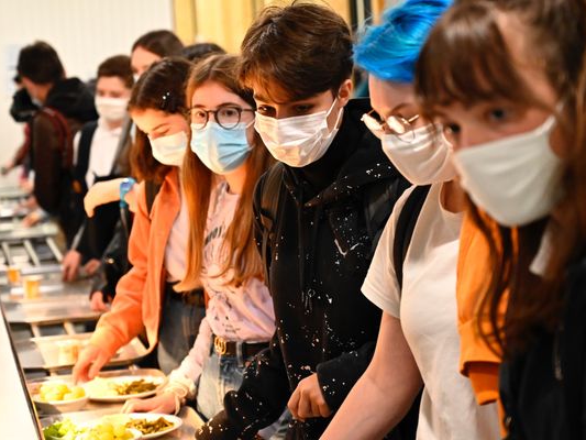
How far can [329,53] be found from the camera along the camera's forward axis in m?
2.24

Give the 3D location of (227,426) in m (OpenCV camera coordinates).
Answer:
(-0.15, 0.47, 2.59)

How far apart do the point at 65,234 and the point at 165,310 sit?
13.1 feet

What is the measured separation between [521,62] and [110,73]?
4.88 m

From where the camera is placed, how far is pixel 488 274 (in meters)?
1.38

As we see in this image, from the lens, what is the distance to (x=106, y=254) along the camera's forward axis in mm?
4499

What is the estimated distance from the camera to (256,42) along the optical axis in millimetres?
2246

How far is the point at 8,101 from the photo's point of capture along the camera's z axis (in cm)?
1244

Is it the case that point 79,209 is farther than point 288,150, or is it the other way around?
point 79,209

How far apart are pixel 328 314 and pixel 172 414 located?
101 cm

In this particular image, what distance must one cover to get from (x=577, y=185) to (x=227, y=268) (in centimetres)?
184

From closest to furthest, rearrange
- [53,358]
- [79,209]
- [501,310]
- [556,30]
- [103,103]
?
[556,30], [501,310], [53,358], [103,103], [79,209]

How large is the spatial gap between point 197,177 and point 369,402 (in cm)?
129

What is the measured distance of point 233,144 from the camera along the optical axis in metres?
2.82

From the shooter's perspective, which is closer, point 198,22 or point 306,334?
point 306,334

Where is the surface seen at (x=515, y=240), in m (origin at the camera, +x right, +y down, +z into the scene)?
(0.25, 0.02, 1.29)

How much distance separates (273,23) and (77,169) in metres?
4.39

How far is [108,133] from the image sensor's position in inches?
232

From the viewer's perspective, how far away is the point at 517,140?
108cm

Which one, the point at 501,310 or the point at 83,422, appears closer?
the point at 501,310

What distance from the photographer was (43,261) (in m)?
6.70

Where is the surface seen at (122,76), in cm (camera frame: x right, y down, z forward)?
(-86, -72, 578)

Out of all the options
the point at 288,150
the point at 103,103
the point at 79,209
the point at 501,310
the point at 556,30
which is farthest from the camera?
the point at 79,209
